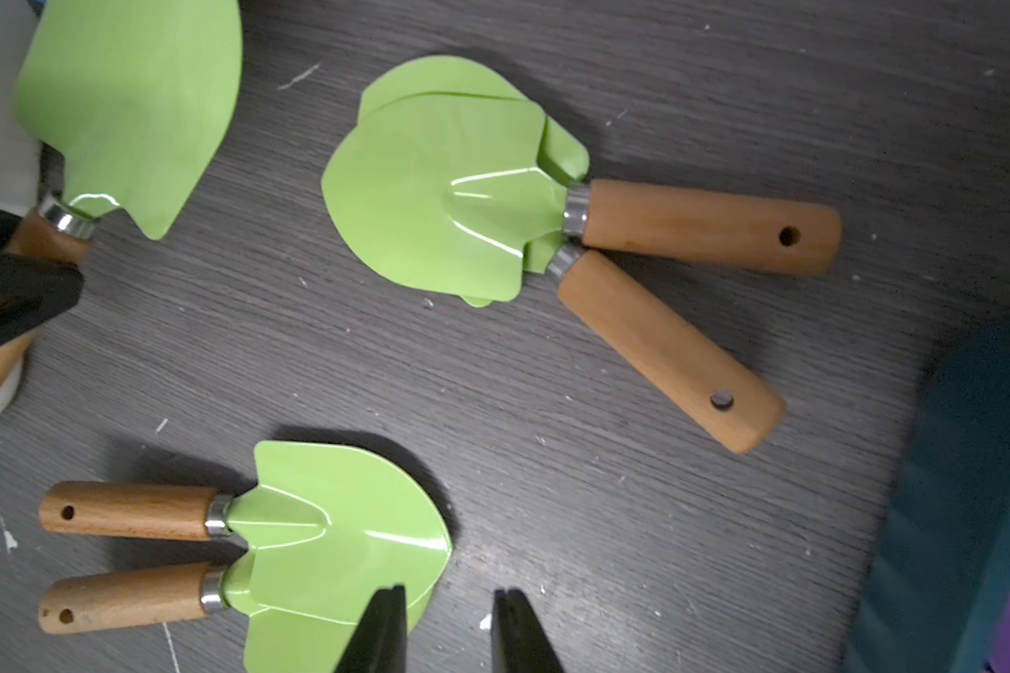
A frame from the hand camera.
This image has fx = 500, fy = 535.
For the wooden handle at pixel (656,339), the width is 0.022 m.
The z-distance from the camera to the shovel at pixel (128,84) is 0.173 m.
